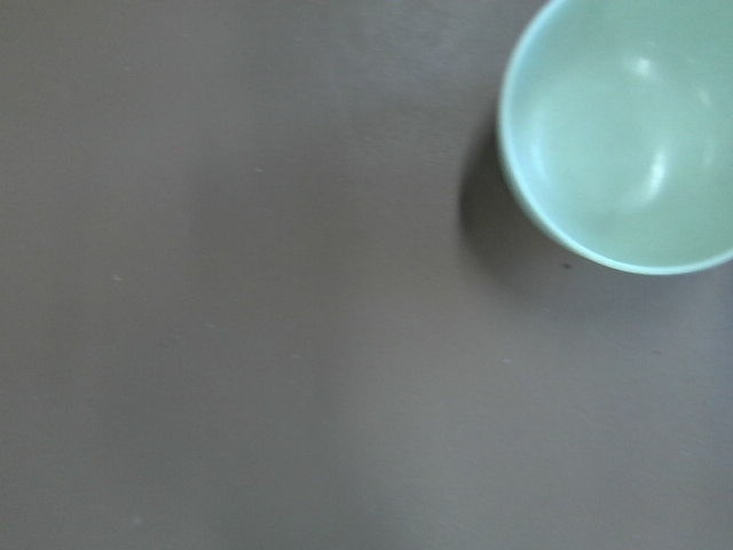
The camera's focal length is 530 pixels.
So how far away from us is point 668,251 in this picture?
about 0.240 m
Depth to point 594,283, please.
about 0.277 m
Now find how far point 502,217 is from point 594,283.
about 0.060 m
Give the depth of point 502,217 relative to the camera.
about 0.277 m
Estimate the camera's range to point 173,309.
about 0.277 m
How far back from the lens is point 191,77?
about 0.278 m
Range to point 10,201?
about 0.277 m
